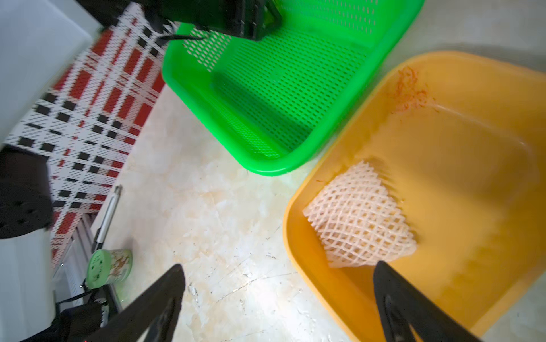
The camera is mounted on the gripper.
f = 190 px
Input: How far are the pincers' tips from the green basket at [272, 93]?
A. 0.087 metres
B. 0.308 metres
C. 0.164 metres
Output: B. 0.308 metres
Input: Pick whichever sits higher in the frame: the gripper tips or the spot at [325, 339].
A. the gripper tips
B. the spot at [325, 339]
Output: A. the gripper tips
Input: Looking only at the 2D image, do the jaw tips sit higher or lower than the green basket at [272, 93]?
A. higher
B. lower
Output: B. lower
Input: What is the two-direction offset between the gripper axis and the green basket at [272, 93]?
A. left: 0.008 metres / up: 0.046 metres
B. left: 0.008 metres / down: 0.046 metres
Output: A. left: 0.008 metres / up: 0.046 metres
